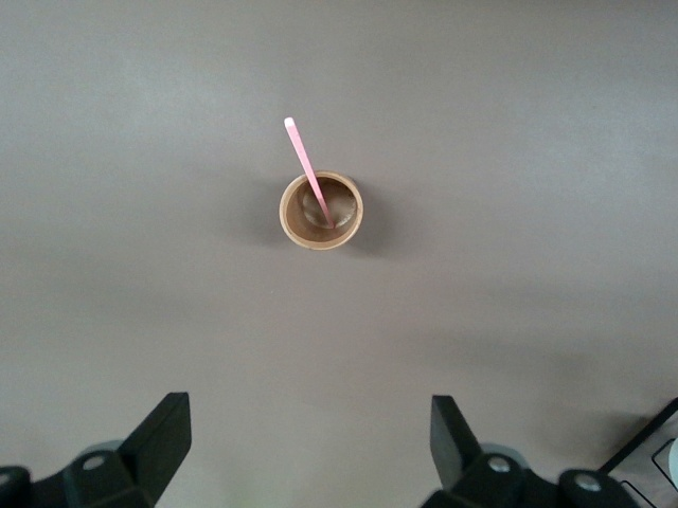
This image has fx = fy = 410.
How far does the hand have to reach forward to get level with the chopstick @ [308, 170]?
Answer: 235 millimeters
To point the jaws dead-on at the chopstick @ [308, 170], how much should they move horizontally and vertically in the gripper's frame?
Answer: left: 18 millimeters, up: 113 millimeters
